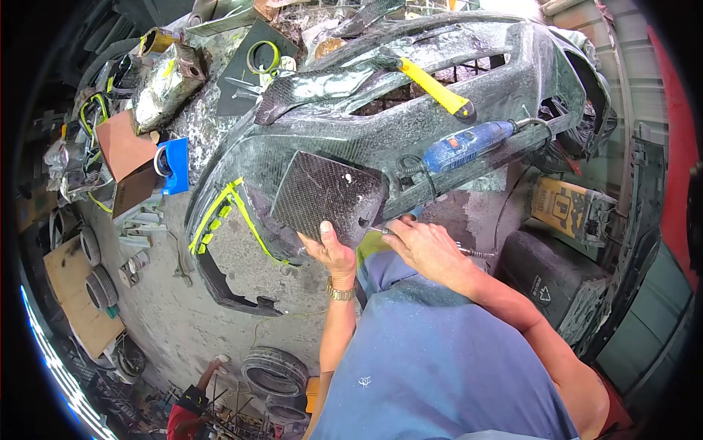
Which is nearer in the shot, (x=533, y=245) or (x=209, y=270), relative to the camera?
(x=209, y=270)

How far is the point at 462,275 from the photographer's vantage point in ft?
0.973

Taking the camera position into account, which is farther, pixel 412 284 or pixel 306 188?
pixel 412 284

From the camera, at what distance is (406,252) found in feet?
1.086

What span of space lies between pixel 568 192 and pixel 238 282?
7.912ft

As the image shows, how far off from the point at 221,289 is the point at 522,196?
186.3cm

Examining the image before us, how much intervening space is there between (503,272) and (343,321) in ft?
4.851

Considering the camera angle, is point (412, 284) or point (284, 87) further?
point (412, 284)

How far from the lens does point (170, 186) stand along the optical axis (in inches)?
18.01

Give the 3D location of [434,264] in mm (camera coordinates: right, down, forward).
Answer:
(102, 65, 304)

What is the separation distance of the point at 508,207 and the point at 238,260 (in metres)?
2.067

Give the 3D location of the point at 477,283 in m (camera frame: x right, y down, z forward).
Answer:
(0.172, 0.097, 0.294)

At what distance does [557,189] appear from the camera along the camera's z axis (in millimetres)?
1018

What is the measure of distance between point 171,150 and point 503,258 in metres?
1.916

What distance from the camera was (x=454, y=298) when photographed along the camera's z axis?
0.328m

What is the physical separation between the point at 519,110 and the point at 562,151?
3.635 feet

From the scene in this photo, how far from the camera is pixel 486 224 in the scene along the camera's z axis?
1.401 metres

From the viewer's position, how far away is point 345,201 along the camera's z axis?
0.322 m

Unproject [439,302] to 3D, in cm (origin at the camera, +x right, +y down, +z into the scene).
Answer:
(12.4, 13.5, 33.0)

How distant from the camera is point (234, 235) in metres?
1.433

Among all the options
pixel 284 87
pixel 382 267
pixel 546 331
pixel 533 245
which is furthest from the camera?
pixel 533 245

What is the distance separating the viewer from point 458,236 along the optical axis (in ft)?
4.705

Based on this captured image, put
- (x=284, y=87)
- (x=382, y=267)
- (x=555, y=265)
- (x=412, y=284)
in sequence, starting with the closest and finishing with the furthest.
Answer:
(x=284, y=87)
(x=412, y=284)
(x=382, y=267)
(x=555, y=265)
